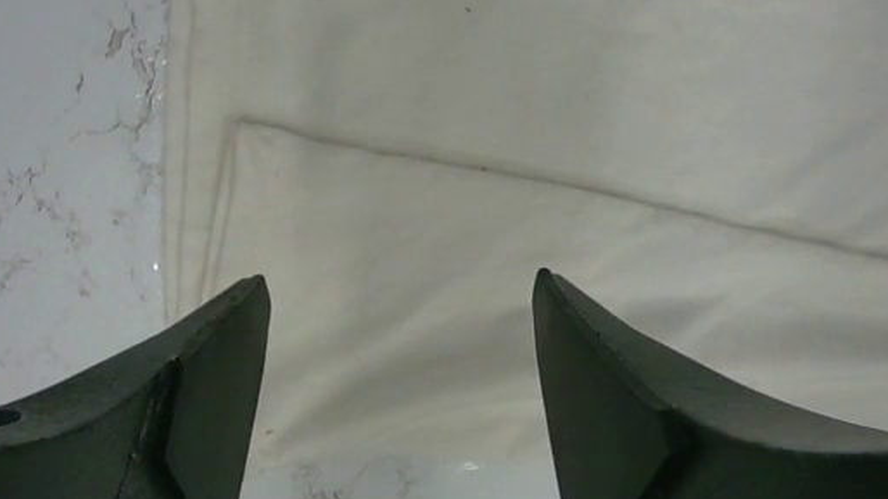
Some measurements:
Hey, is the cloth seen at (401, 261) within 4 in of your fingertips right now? no
